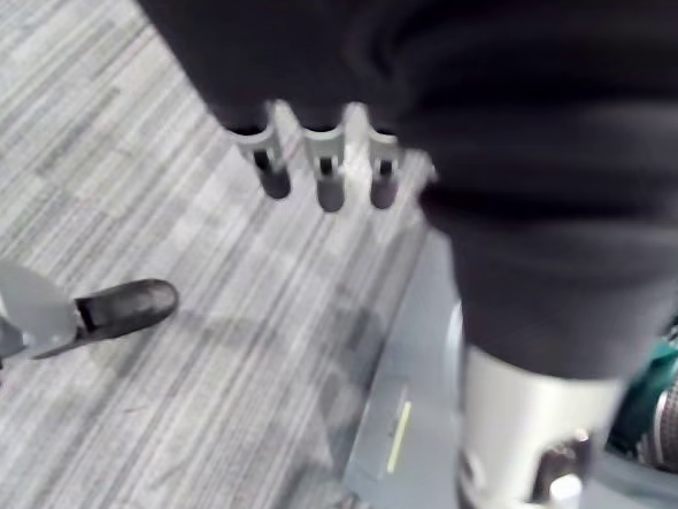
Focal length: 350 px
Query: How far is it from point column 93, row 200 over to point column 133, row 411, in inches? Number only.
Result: 11.9
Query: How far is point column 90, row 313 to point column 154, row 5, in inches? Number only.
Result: 19.1
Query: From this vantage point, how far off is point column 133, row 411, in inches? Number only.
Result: 18.6
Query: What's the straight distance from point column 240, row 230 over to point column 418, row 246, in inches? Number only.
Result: 14.2
